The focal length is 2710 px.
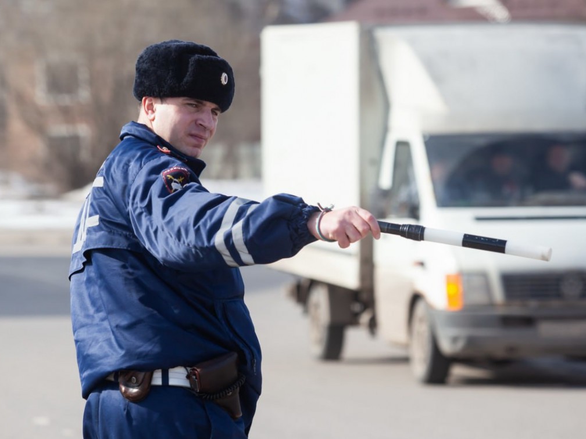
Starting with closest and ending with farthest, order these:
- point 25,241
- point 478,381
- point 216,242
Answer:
1. point 216,242
2. point 478,381
3. point 25,241

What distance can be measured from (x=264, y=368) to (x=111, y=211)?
1510 cm

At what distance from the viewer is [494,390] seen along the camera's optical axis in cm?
1990

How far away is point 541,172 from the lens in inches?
834

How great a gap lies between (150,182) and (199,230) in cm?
44

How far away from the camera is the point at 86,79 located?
76672 millimetres

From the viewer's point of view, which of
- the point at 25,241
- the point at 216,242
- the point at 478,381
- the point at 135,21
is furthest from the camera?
the point at 135,21

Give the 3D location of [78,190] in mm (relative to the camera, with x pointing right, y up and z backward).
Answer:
(-6175, 844, -77987)

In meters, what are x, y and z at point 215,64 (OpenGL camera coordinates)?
(-0.21, 0.41, -7.17)

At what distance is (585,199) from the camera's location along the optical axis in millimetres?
20952

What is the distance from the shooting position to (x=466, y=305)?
1921 centimetres

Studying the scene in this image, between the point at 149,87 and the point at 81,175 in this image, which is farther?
the point at 81,175

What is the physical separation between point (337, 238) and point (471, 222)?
1398 cm

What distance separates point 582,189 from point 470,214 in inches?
51.6

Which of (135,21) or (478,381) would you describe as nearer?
(478,381)

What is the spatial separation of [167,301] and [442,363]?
13.2 m

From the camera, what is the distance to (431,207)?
20.2 metres

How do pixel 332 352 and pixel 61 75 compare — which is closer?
pixel 332 352

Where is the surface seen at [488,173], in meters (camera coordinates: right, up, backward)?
(1.52, 0.35, -21.00)

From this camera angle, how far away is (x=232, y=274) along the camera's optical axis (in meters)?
7.14

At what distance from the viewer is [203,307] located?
23.0 ft

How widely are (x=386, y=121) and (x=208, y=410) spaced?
15218 millimetres

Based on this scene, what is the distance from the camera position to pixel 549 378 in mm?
21376
